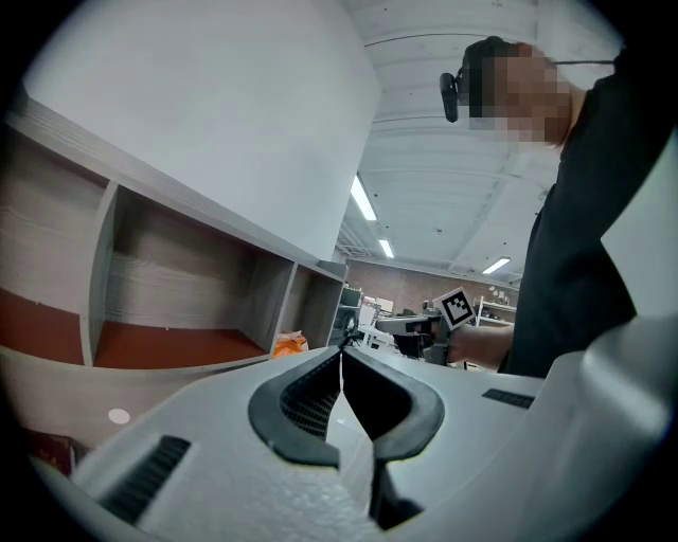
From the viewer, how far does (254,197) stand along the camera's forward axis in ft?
1.12

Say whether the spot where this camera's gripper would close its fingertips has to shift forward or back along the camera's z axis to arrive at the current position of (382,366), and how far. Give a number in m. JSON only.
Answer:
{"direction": "back", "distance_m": 0.032}

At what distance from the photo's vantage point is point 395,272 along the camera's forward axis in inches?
193.87

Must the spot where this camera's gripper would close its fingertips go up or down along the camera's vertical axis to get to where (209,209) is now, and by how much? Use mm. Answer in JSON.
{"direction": "up", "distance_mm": 170}

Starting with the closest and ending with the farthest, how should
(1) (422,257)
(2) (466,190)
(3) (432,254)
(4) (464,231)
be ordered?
(2) (466,190) < (4) (464,231) < (3) (432,254) < (1) (422,257)

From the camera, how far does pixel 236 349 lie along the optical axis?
26.7 cm

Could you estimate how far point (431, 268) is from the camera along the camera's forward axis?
4510 mm

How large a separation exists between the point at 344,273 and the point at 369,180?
7.330ft

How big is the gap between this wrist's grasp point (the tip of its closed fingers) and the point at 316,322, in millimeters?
479

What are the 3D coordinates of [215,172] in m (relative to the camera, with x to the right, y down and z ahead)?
(-0.247, -0.195, 0.246)

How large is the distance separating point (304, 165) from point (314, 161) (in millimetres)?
55

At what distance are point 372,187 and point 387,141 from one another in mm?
910

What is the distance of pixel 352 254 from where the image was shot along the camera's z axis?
5092 mm

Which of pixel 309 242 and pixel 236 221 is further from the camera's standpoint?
pixel 309 242

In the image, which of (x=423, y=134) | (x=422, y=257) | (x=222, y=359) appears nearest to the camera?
(x=222, y=359)

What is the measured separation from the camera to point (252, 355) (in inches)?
10.69

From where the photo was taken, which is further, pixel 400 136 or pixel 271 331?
pixel 400 136

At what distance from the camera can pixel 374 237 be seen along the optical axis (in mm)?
4181

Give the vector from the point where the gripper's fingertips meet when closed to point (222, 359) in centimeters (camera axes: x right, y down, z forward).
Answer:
(-20.6, 10.3, 10.8)

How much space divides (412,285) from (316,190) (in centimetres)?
486.0

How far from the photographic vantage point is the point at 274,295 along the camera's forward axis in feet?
1.08

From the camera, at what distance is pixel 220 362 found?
20.7 centimetres

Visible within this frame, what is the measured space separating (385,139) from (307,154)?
5.349ft

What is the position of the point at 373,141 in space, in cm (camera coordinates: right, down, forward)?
(41.1, -149.2, 156.0)

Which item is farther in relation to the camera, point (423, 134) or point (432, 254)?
point (432, 254)

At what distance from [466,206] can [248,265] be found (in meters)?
2.94

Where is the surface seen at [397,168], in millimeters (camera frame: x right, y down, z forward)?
(787, -1323, 1847)
